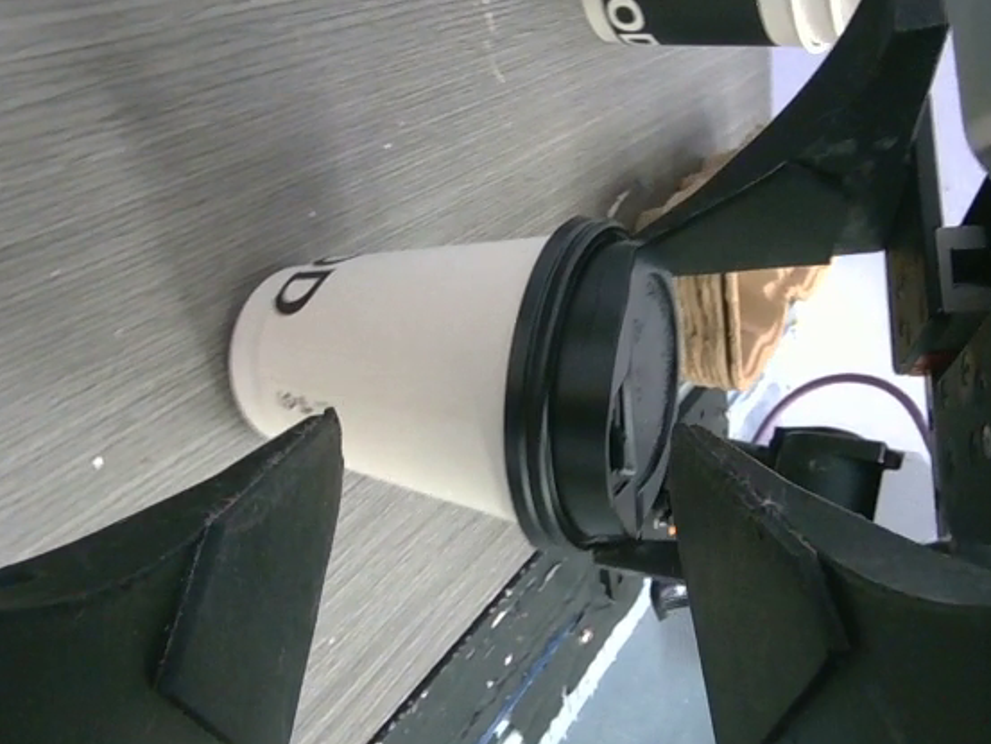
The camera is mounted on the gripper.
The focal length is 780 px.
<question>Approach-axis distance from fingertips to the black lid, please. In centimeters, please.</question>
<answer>~2.1cm.</answer>
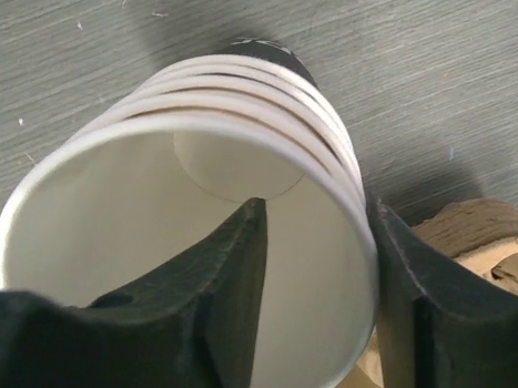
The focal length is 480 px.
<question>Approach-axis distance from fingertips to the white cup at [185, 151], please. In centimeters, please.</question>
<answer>~5.2cm.</answer>
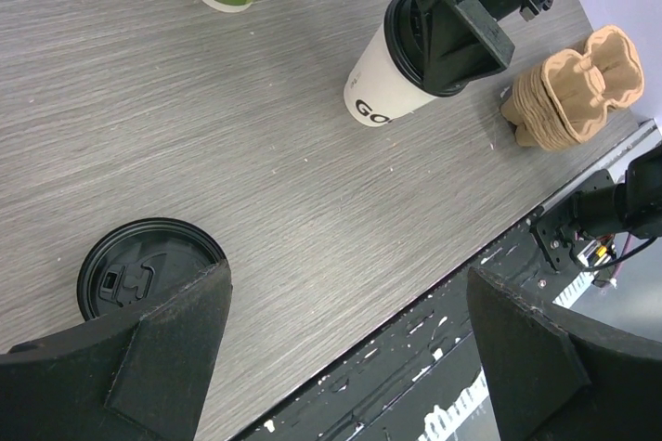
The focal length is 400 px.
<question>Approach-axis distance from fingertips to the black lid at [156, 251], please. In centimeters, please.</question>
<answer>~8.3cm.</answer>
